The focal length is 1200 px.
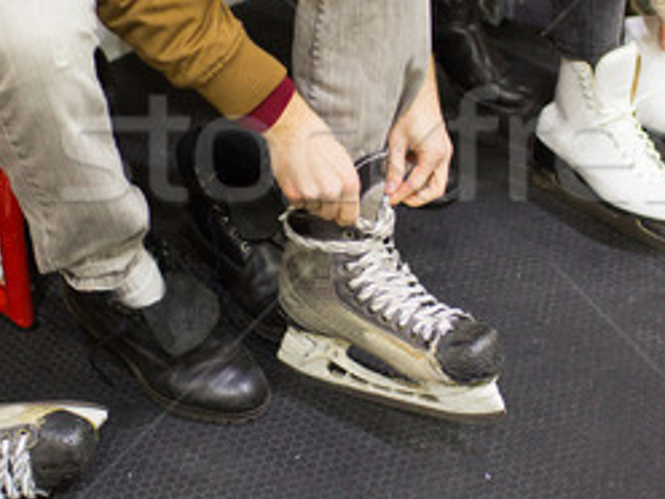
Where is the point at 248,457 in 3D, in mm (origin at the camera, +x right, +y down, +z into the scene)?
(-79, 198, 1181)

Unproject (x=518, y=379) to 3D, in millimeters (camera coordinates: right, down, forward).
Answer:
(195, 135, 1249)

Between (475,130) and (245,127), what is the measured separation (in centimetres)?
50

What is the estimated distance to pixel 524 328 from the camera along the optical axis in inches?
51.4

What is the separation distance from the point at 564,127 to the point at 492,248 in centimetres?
18

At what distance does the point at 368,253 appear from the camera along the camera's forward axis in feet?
3.99

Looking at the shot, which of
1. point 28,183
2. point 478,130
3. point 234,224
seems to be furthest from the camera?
point 478,130

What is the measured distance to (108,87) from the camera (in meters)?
1.31

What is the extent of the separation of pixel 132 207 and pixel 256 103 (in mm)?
148

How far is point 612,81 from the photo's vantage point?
1378 mm

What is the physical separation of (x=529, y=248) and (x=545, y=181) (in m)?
0.12

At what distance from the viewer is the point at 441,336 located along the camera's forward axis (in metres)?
1.18

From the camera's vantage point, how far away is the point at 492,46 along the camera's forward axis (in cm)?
168

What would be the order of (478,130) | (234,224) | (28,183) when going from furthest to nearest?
(478,130), (234,224), (28,183)

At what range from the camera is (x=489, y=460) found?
118 cm

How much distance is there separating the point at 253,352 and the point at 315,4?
0.38m

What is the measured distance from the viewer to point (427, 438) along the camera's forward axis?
1198 mm

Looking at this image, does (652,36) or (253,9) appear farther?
(253,9)

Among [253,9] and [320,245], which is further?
[253,9]

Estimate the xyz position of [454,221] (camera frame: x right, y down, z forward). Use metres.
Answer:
(0.15, -0.03, 1.44)

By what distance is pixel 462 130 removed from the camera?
1.55 meters

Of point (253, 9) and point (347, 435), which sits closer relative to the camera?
point (347, 435)

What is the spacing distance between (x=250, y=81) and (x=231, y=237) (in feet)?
1.05
